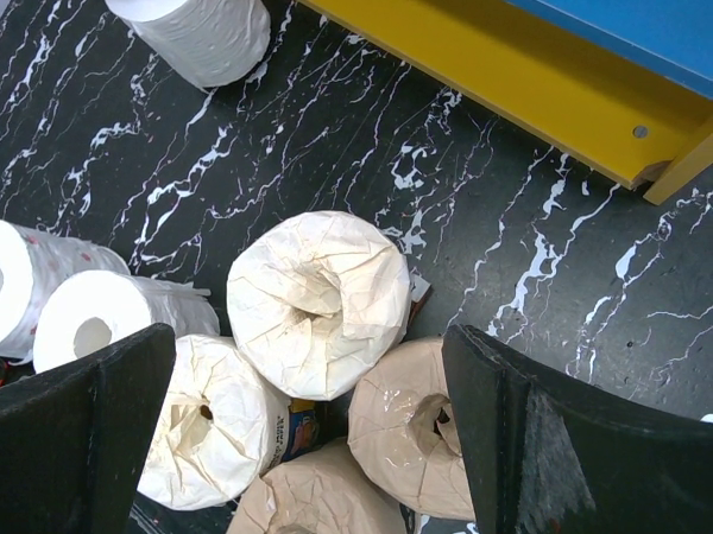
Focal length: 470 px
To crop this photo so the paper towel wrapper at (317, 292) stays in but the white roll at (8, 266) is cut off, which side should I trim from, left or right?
Left.
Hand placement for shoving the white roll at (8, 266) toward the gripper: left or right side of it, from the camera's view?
Left.
